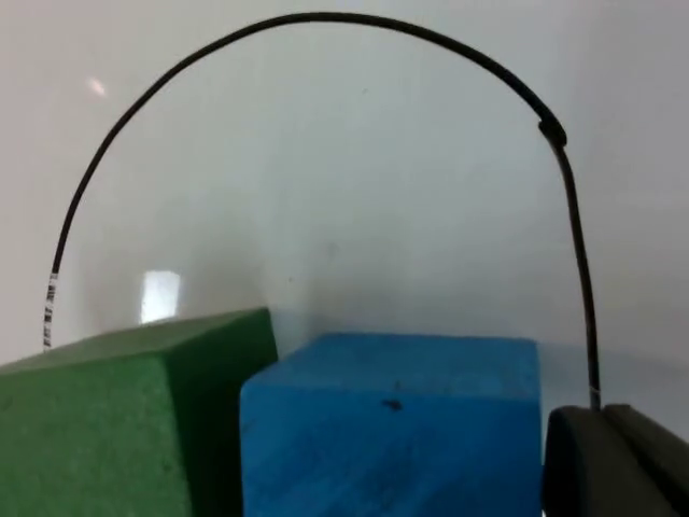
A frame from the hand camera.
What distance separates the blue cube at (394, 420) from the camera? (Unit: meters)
0.106 meters

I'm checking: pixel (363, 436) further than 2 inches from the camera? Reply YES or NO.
YES

